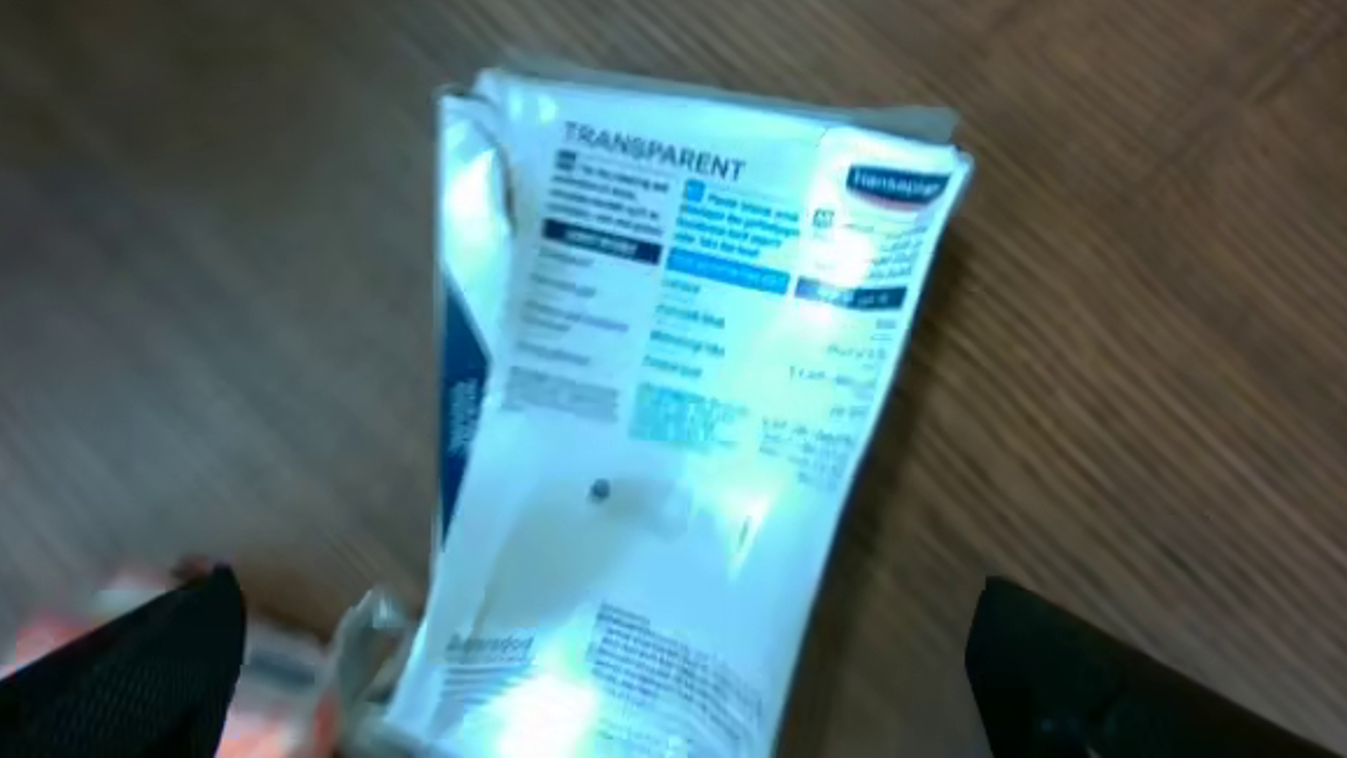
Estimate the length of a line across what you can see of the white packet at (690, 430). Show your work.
True span: about 6.6 cm
Opposite edges: (438, 407), (868, 447)
Span in the image = sqrt((868 - 438)^2 + (447 - 407)^2) = 432 px
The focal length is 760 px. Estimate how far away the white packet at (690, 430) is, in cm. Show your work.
Depth = focal length * true span / span in the image = 760 * 6.6 / 432 = 11.6 cm
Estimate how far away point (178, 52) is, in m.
0.156
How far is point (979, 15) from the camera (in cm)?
13.3
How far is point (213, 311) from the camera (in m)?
0.152
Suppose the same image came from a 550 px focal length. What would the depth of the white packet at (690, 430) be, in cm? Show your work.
Depth = focal length * true span / span in the image = 550 * 6.6 / 432 = 8.4 cm
